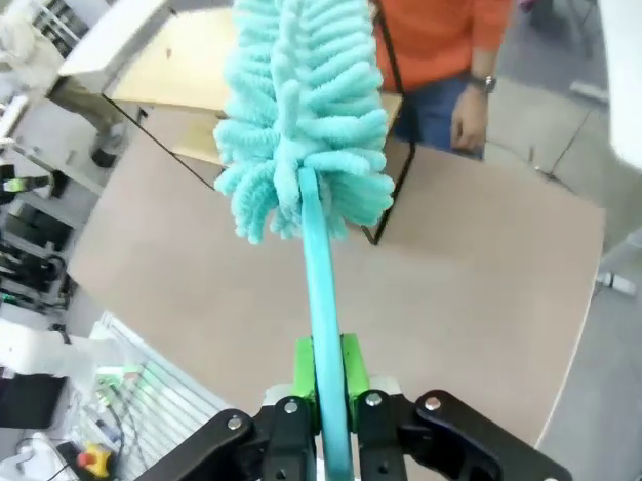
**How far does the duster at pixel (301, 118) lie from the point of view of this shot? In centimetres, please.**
14.9 centimetres.

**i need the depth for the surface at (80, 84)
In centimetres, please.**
Around 192.4 centimetres.

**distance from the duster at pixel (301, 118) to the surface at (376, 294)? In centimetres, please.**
Just about 49.1 centimetres.

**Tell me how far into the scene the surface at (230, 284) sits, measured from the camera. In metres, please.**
0.705 metres.

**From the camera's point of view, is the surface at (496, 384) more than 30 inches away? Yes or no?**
no

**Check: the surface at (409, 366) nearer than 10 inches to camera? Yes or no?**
no

